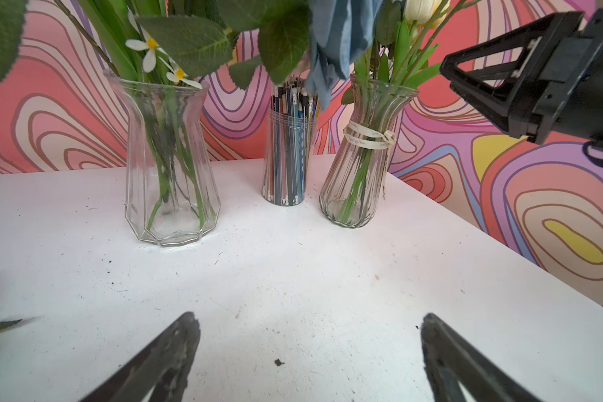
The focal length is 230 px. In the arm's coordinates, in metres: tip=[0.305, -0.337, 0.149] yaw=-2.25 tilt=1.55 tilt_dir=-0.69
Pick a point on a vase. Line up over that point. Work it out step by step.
Vase: pixel (173, 203)
Where the gripper would land: below the image
Gap right in the image ~ -0.146 m
Gap up in the image ~ 0.176 m
Image right, in the arm's axes = (cos(yaw), sin(yaw)) = (cos(-2.25), sin(-2.25)) = (-0.628, -0.778)
Image up, in the arm's axes = (-sin(yaw), cos(yaw)) = (0.778, -0.628)
Move = gap right * image right + gap up * image up = -0.146 * (-0.628, -0.778) + 0.176 * (0.778, -0.628) = (0.229, 0.003) m
Target = tip + move = (0.305, -0.337) + (0.229, 0.003) = (0.534, -0.334) m
Distance to move = sqrt(0.229**2 + 0.003**2) = 0.229 m
Lined up already (within 0.02 m)? 0.229 >= 0.02, so no
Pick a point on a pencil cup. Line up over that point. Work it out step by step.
Pencil cup: pixel (289, 136)
Where the gripper would land: below the image
Gap right in the image ~ -0.024 m
Gap up in the image ~ 0.291 m
Image right, in the arm's axes = (cos(yaw), sin(yaw)) = (cos(-2.25), sin(-2.25)) = (-0.628, -0.778)
Image up, in the arm's axes = (-sin(yaw), cos(yaw)) = (0.778, -0.628)
Move = gap right * image right + gap up * image up = -0.024 * (-0.628, -0.778) + 0.291 * (0.778, -0.628) = (0.241, -0.164) m
Target = tip + move = (0.305, -0.337) + (0.241, -0.164) = (0.546, -0.501) m
Distance to move = sqrt(0.241**2 + (-0.164)**2) = 0.292 m
Lined up already (within 0.02 m)? 0.292 >= 0.02, so no
